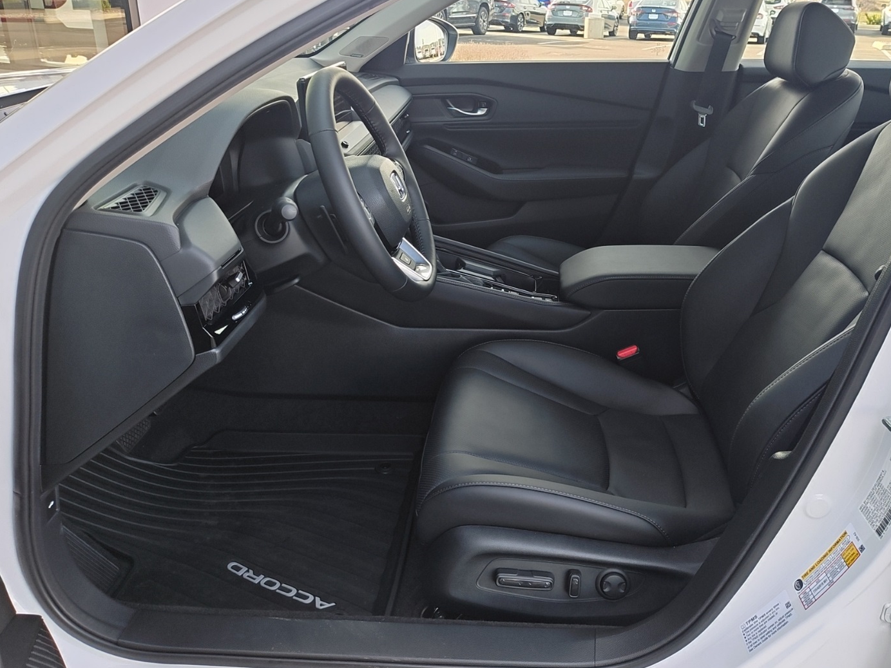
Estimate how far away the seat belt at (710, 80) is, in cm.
200.7
